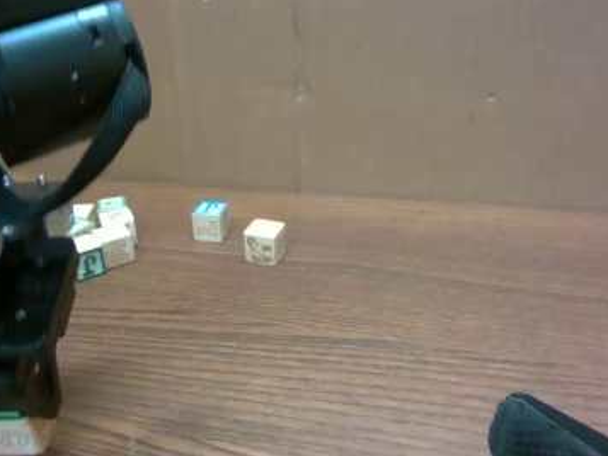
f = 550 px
Prompt: lateral delta fingertips to the pale cube at [264, 233]
Reply in plain English.
Response: Best guess: 1.2 inches to the right.

Prompt: How much more forward travel do the fingers need to be level with the pale cube at [264, 233]? Reply in plain English.
Response: Around 14.7 inches forward.

